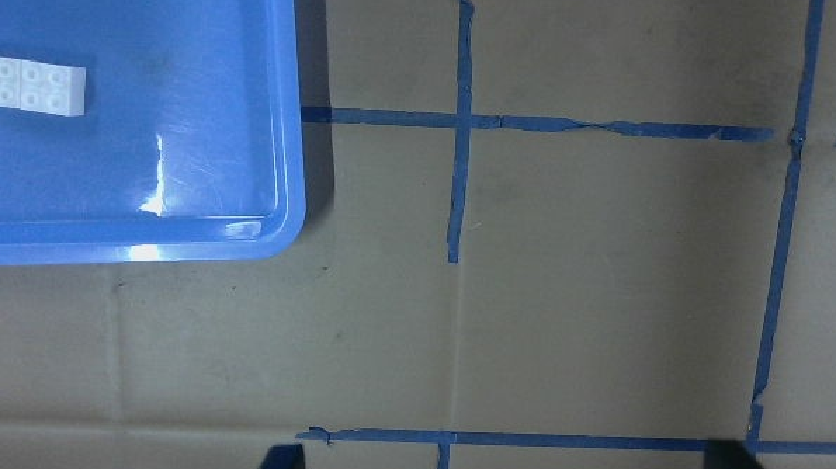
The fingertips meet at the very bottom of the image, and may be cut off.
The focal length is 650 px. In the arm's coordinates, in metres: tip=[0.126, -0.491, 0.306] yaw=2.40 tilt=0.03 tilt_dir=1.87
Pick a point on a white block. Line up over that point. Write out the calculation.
White block: pixel (38, 87)
Where the gripper would land: (458, 245)
Gap right in the picture ≈ -0.272 m
Gap up in the picture ≈ 0.115 m
Picture right, in the arm's axes = (cos(yaw), sin(yaw)) = (cos(2.40), sin(2.40)) = (-0.737, 0.675)
Picture up, in the arm's axes = (-sin(yaw), cos(yaw)) = (-0.675, -0.737)
Move = gap right × picture right + gap up × picture up = -0.272 × (-0.737, 0.675) + 0.115 × (-0.675, -0.737) = (0.123, -0.268) m
Target = tip + move = (0.126, -0.491) + (0.123, -0.268) = (0.249, -0.759) m
Length of the move = √(0.123² + (-0.268)²) = 0.295 m
Lined up already (within 0.02 m)? 0.295 ≥ 0.02, so no
